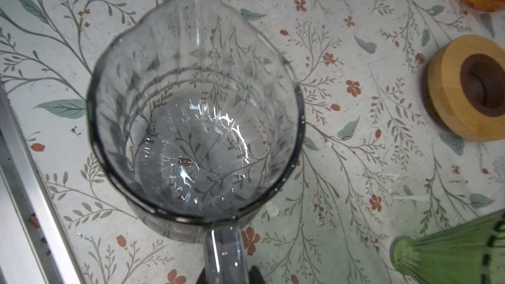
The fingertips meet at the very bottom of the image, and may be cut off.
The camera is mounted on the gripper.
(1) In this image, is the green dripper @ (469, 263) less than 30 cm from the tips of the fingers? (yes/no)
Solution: Yes.
